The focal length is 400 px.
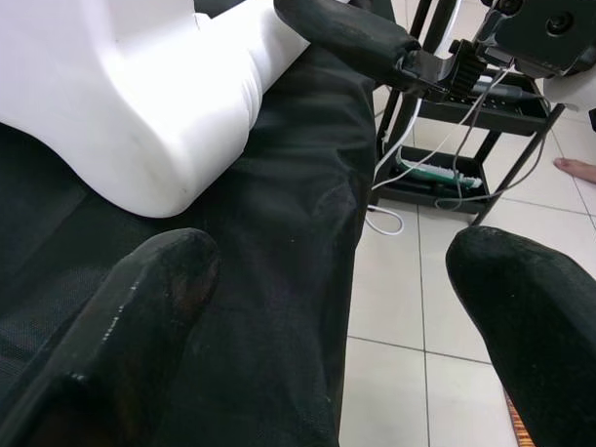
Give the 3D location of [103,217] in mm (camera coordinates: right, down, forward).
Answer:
(-71, -2, 144)

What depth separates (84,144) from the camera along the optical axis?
140 millimetres

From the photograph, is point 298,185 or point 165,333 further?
point 298,185

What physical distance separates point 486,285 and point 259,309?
0.068 meters

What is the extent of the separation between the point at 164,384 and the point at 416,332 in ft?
2.988

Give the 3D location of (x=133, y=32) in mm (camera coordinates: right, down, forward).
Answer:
(-50, -58, 119)

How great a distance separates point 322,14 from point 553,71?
0.308 feet

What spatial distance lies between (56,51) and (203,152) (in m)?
0.052

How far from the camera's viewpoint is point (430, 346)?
0.890 metres

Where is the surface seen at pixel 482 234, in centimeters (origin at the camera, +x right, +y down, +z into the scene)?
(4.2, 0.3, 9.1)

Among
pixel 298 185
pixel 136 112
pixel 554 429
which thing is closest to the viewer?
pixel 554 429

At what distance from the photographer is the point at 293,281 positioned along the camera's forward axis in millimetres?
136

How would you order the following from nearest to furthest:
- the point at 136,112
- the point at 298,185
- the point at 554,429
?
1. the point at 554,429
2. the point at 136,112
3. the point at 298,185

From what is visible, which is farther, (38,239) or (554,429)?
(38,239)

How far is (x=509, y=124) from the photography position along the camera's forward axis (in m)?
0.863

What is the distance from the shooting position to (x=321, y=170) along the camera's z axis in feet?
0.584

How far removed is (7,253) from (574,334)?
15.5cm

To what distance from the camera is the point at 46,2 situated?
0.356 ft

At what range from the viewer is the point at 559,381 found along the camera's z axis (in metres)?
0.064

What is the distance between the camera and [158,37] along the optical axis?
0.128m

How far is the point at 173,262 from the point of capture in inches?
3.09

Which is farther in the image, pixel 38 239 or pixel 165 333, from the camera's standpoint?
pixel 38 239

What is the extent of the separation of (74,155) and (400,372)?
0.854 meters
